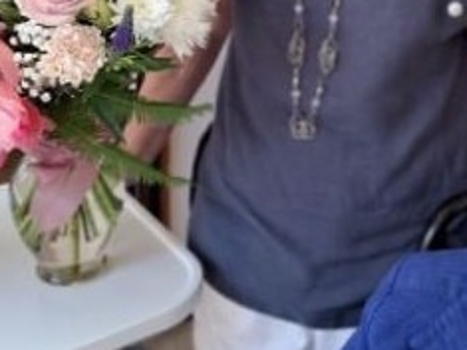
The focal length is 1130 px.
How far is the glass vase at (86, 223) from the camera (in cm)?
138.0
